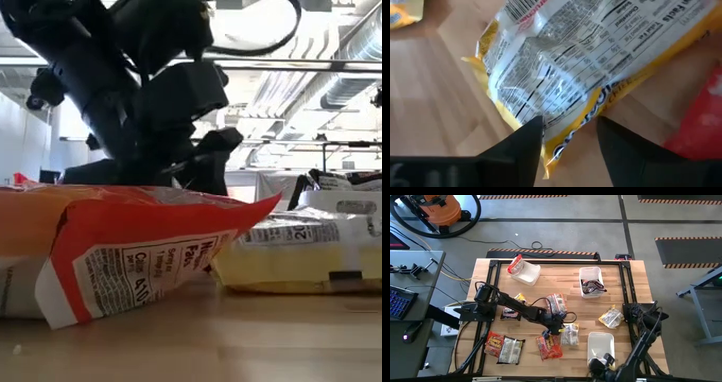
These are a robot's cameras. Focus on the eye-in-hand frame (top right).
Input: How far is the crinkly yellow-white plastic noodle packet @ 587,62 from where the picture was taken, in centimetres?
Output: 10.5 cm
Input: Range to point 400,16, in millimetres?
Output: 204 mm
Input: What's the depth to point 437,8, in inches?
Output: 8.2 in
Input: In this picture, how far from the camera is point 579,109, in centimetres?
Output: 9.9 cm
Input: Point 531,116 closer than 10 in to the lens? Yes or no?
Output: Yes
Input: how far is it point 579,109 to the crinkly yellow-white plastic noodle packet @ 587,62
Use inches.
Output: 1.2 in
